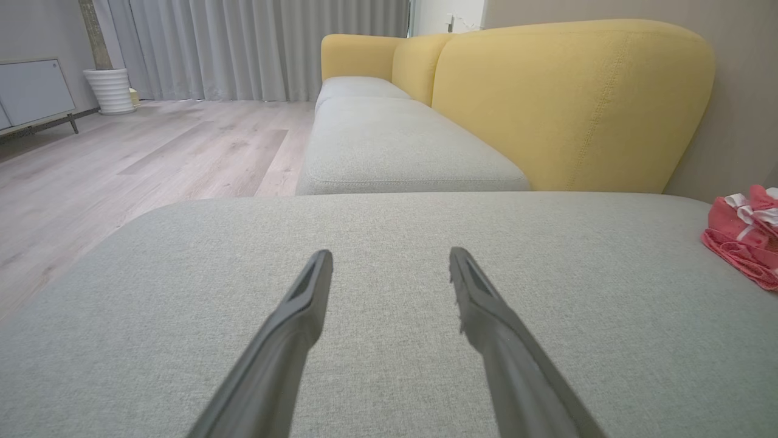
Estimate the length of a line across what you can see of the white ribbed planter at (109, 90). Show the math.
Physical size ~ 27.6 cm
Endpoints: (95, 94), (128, 86)
Apparent size = sqrt((128 - 95)**2 + (94 - 86)**2) = 34 px
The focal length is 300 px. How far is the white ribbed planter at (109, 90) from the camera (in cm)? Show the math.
Distance from the camera = focal length * physical size / apparent size = 300 * 27.6 / 34 = 243.5 cm
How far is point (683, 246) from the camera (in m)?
0.377
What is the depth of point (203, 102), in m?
3.177
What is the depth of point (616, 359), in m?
0.234
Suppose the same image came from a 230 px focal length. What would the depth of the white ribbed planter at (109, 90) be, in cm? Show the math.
Distance from the camera = focal length * physical size / apparent size = 230 * 27.6 / 34 = 186.7 cm
